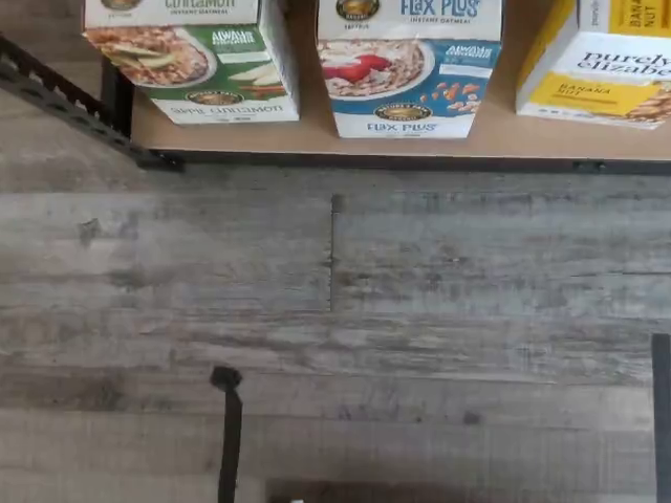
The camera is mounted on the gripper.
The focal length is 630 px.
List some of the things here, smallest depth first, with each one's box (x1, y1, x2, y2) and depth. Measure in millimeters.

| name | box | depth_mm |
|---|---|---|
| yellow cereal box | [517, 0, 671, 129] | 461 |
| blue oatmeal box | [318, 0, 502, 138] | 470 |
| green oatmeal box | [84, 0, 299, 125] | 481 |

